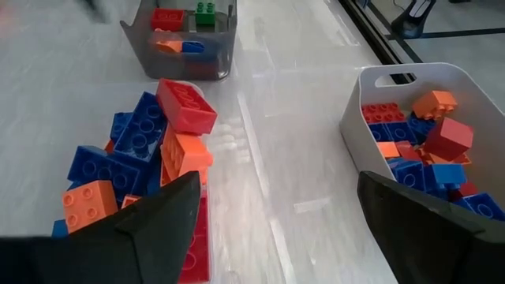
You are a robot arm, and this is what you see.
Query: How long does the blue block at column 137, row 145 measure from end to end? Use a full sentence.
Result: Physically, the blue block at column 137, row 145 is about 2.2 in in length.
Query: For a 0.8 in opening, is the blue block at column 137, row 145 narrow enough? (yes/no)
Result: No.
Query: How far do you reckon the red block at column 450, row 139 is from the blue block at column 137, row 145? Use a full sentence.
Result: distance from the red block at column 450, row 139 to the blue block at column 137, row 145 is roughly 12.3 in
